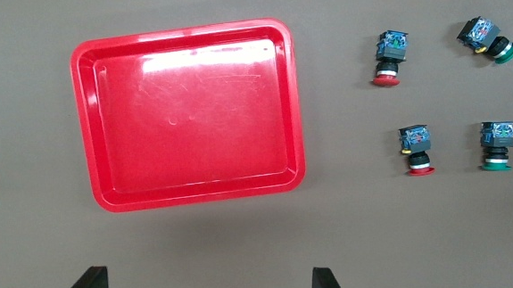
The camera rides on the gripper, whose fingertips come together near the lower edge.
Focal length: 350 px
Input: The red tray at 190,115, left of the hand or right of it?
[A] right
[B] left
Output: [B] left
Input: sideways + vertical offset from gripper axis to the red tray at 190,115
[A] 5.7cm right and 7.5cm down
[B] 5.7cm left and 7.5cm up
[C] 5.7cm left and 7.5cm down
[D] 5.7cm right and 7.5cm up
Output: [B] 5.7cm left and 7.5cm up
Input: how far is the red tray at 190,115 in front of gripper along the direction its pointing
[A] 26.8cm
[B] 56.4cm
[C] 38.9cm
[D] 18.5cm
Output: [C] 38.9cm
